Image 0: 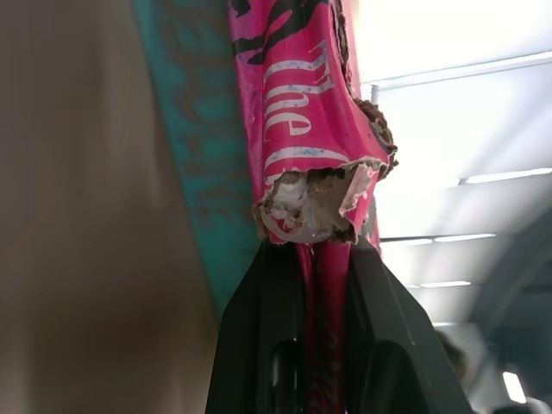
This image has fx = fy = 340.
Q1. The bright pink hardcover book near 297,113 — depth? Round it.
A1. 7 cm

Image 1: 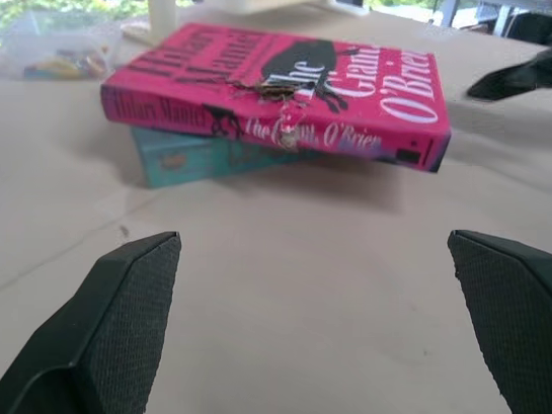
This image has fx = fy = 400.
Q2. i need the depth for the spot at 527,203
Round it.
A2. 27 cm

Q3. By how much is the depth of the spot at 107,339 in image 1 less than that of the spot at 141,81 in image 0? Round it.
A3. 4 cm

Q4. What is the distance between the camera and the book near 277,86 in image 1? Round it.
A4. 26 cm

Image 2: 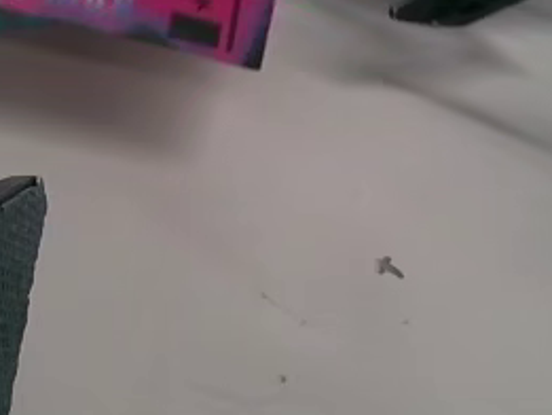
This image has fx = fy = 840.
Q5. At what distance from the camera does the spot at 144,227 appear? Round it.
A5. 23 cm

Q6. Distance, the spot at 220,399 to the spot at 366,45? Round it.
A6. 17 cm

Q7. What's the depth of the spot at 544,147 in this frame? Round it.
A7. 29 cm

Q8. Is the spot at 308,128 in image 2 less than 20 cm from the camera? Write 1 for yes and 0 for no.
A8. 0

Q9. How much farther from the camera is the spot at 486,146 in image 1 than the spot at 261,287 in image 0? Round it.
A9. 27 cm

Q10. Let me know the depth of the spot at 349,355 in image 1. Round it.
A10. 18 cm

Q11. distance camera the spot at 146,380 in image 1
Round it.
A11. 8 cm

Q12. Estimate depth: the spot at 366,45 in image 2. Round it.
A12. 32 cm

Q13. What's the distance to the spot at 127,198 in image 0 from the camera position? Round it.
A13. 9 cm

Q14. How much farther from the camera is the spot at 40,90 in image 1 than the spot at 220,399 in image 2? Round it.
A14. 17 cm

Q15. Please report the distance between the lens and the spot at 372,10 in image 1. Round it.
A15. 71 cm

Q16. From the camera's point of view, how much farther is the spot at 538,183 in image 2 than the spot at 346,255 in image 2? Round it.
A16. 4 cm

